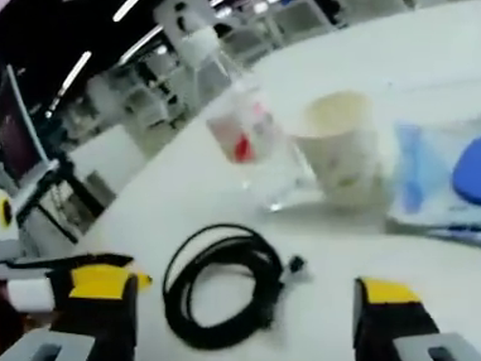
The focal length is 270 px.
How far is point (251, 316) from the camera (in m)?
0.16
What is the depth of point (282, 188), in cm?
24.3
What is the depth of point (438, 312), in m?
0.10
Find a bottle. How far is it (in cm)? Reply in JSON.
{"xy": [269, 163], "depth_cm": 22.5}
